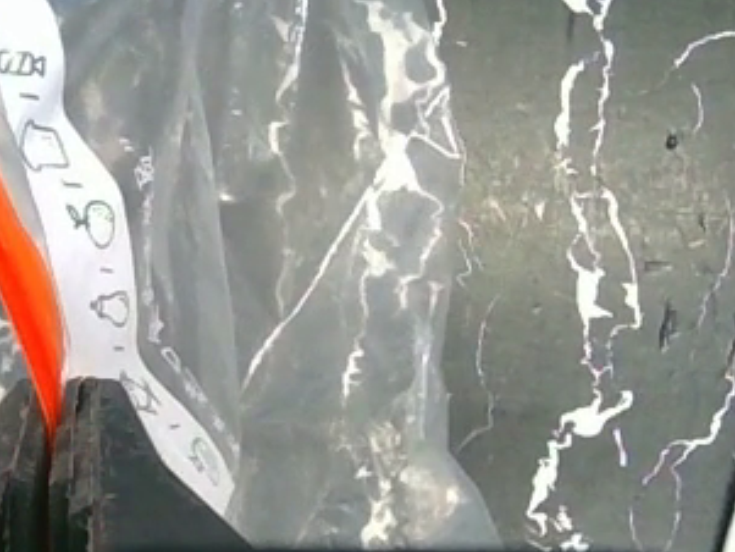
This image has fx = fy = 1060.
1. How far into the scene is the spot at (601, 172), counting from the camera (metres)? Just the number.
0.356
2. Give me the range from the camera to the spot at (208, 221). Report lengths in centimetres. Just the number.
36.6
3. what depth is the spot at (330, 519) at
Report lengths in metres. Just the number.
0.362
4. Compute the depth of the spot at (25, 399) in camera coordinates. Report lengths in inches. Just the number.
5.1
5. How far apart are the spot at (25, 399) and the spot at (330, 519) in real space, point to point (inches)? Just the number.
9.6
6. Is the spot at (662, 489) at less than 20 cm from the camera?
no
